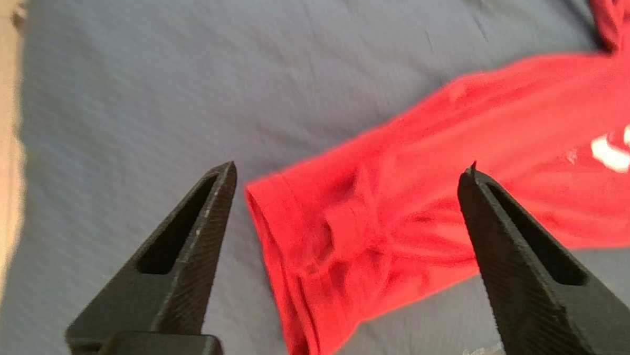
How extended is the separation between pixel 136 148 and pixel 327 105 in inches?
5.39

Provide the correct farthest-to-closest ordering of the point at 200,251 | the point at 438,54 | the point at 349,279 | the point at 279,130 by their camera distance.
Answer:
the point at 438,54
the point at 279,130
the point at 349,279
the point at 200,251

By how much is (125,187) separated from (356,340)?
0.621 feet

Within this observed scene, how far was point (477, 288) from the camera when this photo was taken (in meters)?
0.27

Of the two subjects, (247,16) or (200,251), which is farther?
(247,16)

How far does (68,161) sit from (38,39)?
0.10 m

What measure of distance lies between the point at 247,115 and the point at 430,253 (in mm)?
160

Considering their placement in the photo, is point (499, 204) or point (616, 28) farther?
point (616, 28)

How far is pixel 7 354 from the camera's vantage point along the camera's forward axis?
20.2 centimetres

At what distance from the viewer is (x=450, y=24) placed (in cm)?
32.3

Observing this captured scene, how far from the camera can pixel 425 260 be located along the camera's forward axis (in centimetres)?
23.4

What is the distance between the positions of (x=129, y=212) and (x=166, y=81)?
0.306 feet

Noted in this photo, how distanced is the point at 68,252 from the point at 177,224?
0.533 feet

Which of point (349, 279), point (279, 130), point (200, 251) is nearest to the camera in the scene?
point (200, 251)

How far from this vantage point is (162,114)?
0.23 m

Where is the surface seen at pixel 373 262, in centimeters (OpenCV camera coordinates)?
(3.8, 5.5, 22.2)

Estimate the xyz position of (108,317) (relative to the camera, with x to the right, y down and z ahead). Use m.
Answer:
(-0.040, 0.027, 0.066)

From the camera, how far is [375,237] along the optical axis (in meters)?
0.21

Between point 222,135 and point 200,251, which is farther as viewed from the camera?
point 222,135

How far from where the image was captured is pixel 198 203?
0.10 metres

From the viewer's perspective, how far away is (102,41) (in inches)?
9.46

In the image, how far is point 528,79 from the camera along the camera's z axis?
11.59 inches

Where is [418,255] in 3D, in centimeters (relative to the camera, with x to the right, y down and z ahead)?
(6.9, 5.3, 22.8)
